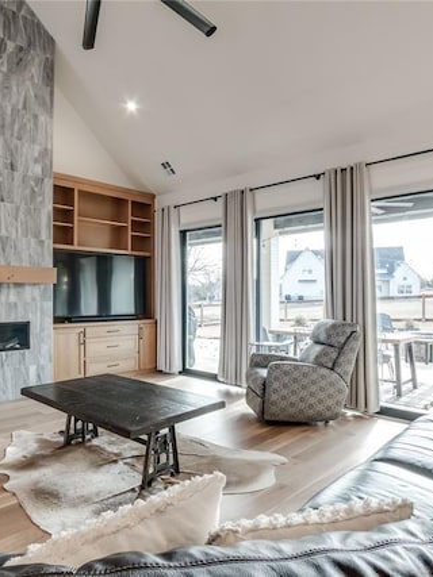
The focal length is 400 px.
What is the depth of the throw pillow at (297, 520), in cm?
67.6
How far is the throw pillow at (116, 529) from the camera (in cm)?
64.8
